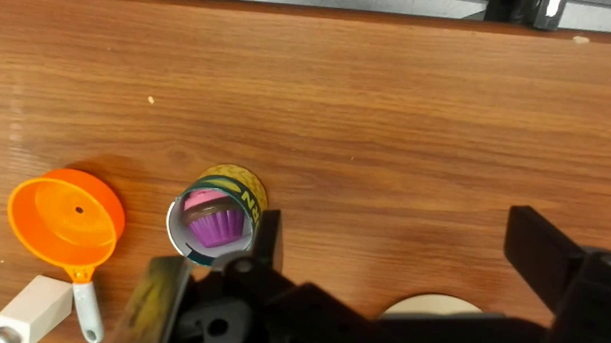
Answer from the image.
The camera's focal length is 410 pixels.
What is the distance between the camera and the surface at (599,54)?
roughly 284 mm
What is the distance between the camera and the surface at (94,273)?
roughly 393 mm
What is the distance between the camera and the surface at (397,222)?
roughly 342 mm
